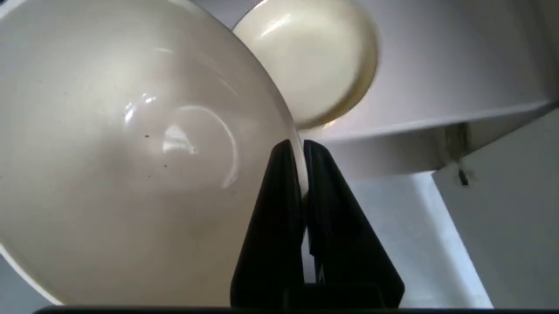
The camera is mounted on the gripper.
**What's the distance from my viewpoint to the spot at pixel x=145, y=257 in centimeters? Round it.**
~17 cm.

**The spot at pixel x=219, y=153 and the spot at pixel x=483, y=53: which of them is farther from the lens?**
The spot at pixel x=483, y=53.

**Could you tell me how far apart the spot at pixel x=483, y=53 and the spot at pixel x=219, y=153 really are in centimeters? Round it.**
~23 cm.

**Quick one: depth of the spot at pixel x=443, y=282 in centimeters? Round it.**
~57 cm.

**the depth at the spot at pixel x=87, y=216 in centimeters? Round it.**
~17 cm.

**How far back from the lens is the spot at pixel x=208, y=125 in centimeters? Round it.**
~18 cm.

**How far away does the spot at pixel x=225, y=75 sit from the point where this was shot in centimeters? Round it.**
~15 cm.

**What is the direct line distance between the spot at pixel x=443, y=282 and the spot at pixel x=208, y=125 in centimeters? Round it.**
~61 cm.

